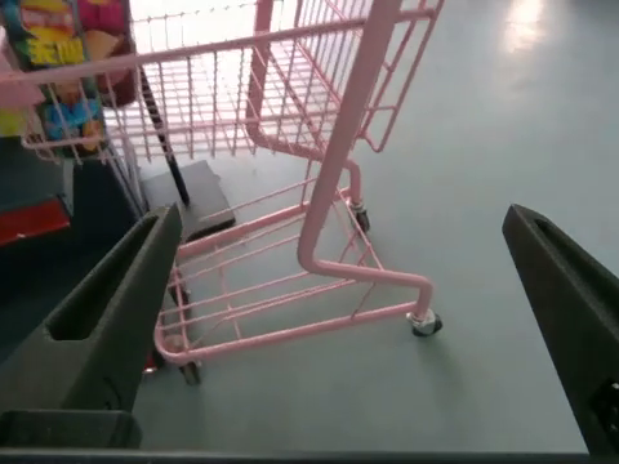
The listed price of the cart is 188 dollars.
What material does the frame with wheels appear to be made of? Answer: It appears to be made of painted metal.
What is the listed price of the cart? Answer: 188 dollars
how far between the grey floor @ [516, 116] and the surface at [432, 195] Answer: ~0.57m
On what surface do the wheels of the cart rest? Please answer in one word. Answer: Floor
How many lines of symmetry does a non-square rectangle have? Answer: A non-square rectangle has two lines of symmetry.
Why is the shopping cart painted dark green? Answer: It is pink, not dark green.
